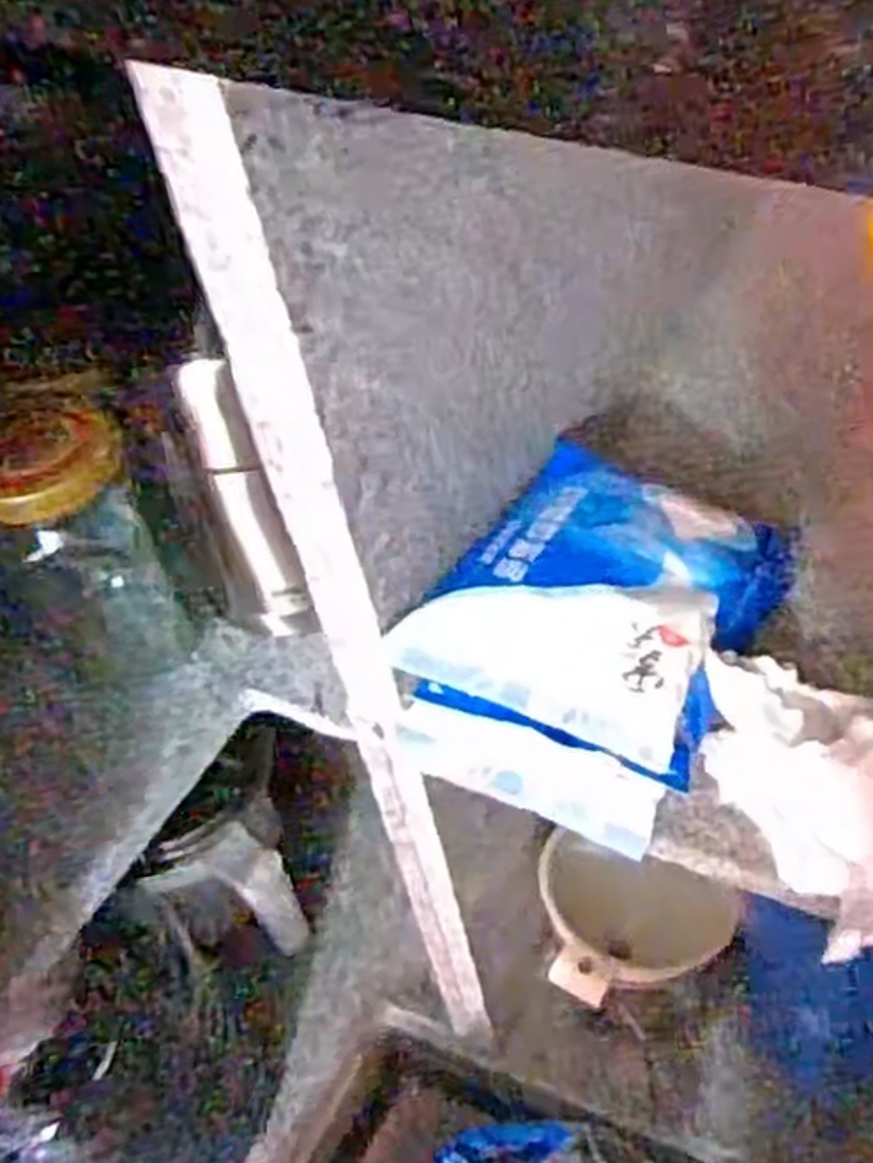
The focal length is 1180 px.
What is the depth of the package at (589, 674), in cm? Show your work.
Endpoints: (656, 483), (491, 798)
Actual size ≈ 15.7 cm
Apparent size = √((656 - 491)² + (798 - 483)²) = 356 px
Depth = focal length · actual size / apparent size = 1180 · 15.7 / 356 = 52.0 cm
